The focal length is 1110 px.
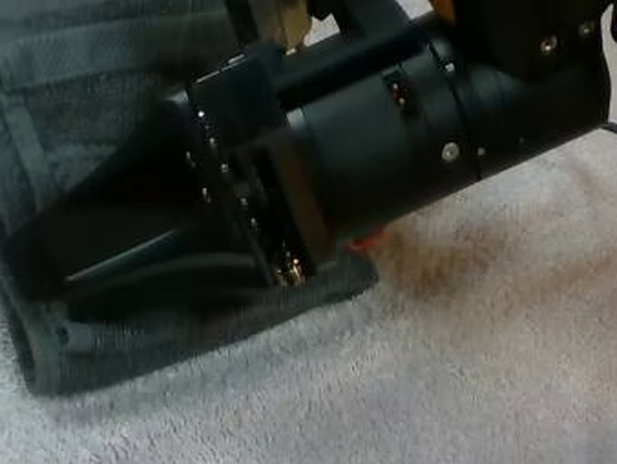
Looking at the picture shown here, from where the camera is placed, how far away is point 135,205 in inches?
12.63

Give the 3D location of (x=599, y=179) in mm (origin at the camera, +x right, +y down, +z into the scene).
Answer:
(151, -27, 582)

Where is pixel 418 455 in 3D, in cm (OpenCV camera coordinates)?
(4.4, 8.9, 44.1)

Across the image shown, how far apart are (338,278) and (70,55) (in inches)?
5.45

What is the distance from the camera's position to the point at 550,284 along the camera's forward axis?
52.7 cm

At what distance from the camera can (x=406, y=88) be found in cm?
31.3

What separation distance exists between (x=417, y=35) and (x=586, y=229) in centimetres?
27.1

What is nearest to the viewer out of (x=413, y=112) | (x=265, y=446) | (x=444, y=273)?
(x=413, y=112)

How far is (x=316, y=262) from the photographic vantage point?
1.046ft

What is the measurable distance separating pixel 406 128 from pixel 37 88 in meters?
0.171

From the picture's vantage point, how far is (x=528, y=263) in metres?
0.525

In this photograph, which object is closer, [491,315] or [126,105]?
[126,105]

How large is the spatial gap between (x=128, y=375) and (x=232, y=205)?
0.355ft

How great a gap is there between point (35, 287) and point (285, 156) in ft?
0.319

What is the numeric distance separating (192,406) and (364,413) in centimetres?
7.5

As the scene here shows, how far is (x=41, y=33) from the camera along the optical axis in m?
0.434

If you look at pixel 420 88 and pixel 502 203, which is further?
pixel 502 203

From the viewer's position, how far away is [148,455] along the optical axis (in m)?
0.381

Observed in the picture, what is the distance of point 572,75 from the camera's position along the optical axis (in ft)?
1.026

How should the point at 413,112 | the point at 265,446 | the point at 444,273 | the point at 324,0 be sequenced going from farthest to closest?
the point at 444,273 → the point at 265,446 → the point at 324,0 → the point at 413,112

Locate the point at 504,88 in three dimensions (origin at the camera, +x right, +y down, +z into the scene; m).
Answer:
(0.055, -0.040, 0.312)

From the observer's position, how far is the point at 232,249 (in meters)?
0.324
